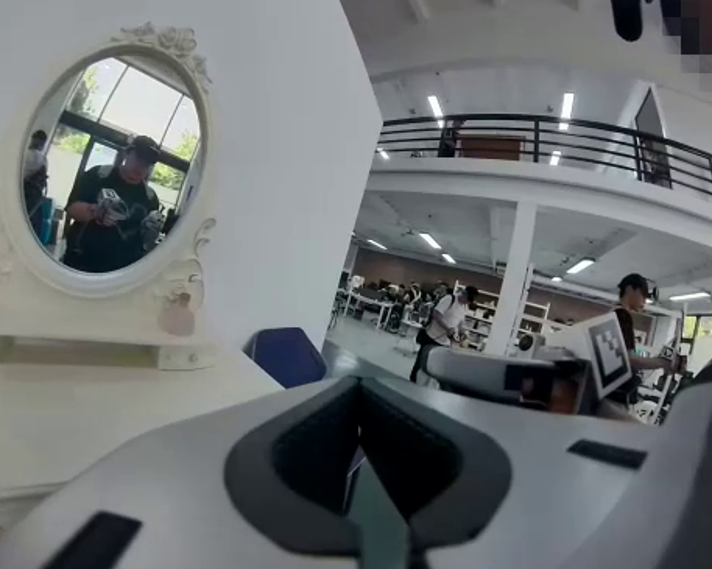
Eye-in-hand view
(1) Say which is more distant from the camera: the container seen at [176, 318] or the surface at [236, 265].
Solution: The surface at [236, 265].
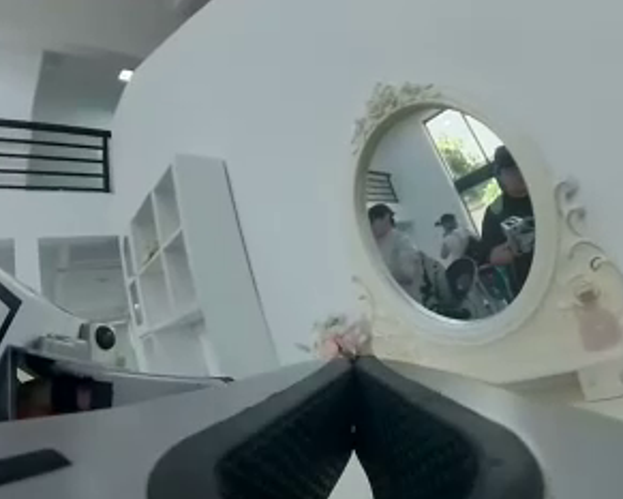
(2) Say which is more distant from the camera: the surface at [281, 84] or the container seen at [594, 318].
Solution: The surface at [281, 84].
